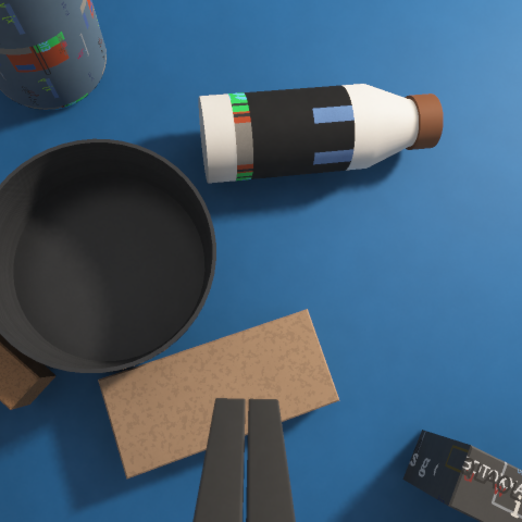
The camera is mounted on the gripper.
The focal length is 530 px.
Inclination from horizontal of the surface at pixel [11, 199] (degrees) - 87 deg
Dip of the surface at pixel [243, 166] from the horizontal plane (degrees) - 65 deg
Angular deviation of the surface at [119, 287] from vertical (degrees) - 90 deg
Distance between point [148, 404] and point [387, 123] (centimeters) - 18.8 centimetres
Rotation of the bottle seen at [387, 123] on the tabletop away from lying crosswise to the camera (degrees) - 8 deg
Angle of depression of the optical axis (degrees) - 78 deg
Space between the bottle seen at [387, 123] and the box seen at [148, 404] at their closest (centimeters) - 7.4 centimetres
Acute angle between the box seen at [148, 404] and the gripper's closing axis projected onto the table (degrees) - 20 deg
